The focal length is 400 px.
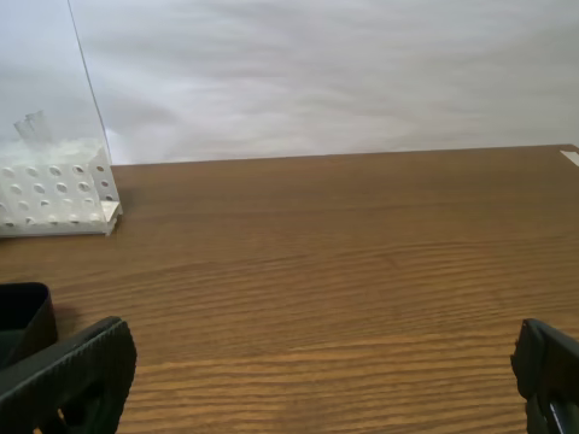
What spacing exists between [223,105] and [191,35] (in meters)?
0.099

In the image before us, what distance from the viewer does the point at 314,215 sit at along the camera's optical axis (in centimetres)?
48.7

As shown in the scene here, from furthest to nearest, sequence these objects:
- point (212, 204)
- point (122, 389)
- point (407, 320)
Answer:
point (212, 204) → point (407, 320) → point (122, 389)

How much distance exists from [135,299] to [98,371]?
0.302 metres

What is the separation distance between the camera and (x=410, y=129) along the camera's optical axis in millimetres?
632

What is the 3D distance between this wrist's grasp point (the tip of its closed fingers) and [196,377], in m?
0.230

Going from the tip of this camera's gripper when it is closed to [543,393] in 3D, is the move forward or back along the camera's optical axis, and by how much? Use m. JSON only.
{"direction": "back", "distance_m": 0.019}

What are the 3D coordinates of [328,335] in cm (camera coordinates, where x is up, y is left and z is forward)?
(-9.9, -3.3, 32.5)

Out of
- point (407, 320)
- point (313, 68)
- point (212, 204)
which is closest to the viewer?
point (407, 320)

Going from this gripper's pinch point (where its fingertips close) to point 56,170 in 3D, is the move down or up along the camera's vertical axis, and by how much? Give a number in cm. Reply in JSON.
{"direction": "up", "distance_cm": 7.9}

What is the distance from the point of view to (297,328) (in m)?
0.334

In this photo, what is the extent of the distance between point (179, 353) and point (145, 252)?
0.493 ft

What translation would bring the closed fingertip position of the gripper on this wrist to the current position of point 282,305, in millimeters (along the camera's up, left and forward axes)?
(-48, 14, 258)

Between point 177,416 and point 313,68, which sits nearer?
point 177,416

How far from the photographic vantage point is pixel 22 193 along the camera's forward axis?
437mm

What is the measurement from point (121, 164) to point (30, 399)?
0.600 m

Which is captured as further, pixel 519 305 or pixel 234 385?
pixel 519 305

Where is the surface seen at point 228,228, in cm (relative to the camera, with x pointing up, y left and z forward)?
(-1.4, 6.9, 46.9)

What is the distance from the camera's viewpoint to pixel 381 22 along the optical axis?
1.782 ft

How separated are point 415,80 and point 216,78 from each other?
0.295 m

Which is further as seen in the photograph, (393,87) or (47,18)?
(393,87)

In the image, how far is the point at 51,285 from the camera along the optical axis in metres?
0.393

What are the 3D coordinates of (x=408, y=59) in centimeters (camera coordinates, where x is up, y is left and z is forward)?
(23.3, -17.7, 57.3)

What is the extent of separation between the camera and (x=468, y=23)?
552mm

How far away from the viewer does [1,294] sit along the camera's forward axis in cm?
32.8

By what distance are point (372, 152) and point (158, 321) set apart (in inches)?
17.22

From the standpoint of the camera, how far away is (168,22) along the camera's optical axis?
0.527 m
